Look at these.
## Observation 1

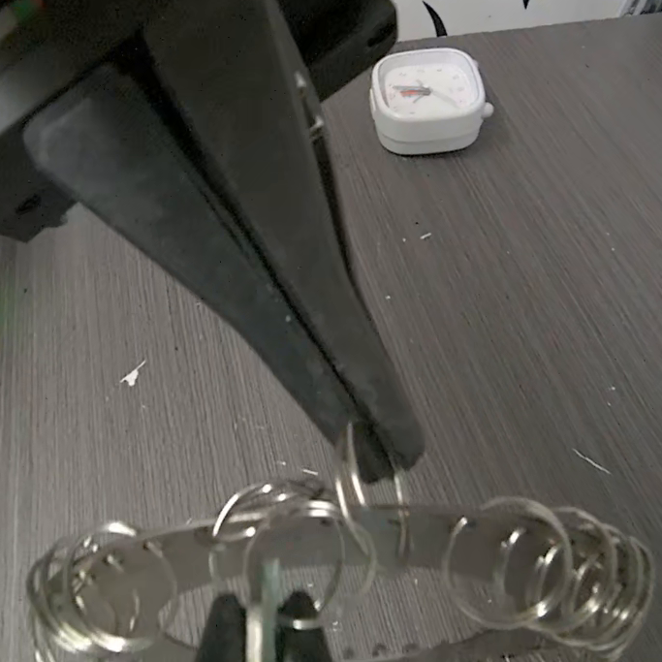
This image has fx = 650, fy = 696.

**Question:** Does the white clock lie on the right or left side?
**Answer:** right

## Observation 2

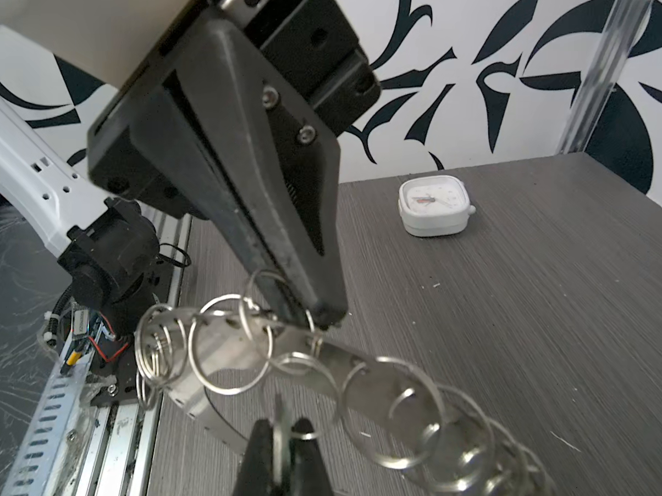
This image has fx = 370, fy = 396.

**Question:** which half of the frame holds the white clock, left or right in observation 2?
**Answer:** right

